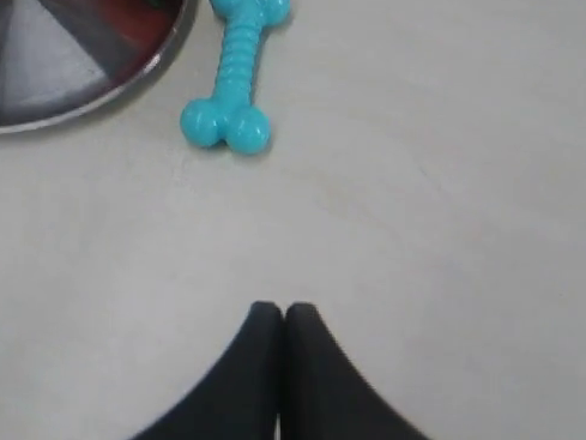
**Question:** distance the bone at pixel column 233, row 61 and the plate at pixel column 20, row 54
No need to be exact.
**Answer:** 16 cm

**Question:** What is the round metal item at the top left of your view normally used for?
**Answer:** Holding food or small items

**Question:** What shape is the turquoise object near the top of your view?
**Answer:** Bone-shaped

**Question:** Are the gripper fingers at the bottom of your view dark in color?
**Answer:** Yes, they are dark

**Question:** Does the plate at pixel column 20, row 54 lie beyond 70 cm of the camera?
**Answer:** no

